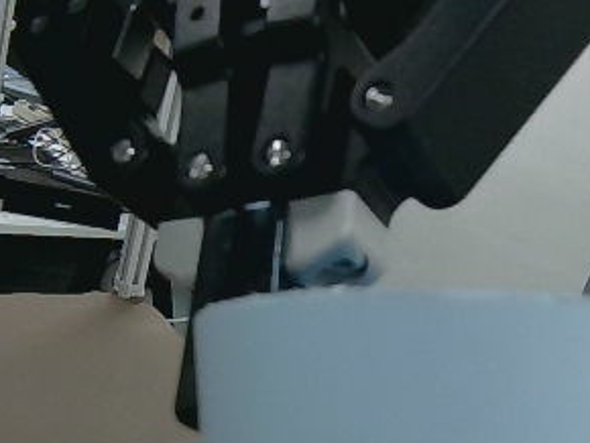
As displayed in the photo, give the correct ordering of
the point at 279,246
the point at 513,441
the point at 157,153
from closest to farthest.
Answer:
1. the point at 513,441
2. the point at 279,246
3. the point at 157,153

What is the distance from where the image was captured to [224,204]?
18.2 cm

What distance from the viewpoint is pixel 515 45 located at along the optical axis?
0.547 feet

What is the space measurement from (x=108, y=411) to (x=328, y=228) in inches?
34.86

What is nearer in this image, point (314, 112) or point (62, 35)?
point (314, 112)

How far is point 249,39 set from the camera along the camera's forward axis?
7.37 inches

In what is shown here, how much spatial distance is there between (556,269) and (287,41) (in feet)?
9.91

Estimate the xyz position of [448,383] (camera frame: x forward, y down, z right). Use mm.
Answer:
(114, 20, 19)

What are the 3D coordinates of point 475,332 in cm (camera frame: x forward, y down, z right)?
(11.4, 1.4, 2.2)

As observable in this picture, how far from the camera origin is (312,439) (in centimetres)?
12.0

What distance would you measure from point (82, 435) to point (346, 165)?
0.84 metres

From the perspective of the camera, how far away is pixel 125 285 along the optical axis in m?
1.33

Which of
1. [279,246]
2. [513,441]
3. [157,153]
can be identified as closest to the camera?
[513,441]

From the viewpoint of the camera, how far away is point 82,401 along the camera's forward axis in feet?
3.33

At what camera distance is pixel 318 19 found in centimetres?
17.7

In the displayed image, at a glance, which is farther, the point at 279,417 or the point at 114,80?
the point at 114,80

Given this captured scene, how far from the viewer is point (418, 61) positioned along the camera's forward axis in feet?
0.54

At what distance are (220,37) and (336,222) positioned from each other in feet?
0.15

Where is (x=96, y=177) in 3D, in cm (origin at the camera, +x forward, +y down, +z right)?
(21.5, -0.9, -4.4)

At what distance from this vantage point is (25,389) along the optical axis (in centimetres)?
101.1

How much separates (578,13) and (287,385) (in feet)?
0.31

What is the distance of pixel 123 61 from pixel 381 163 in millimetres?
74
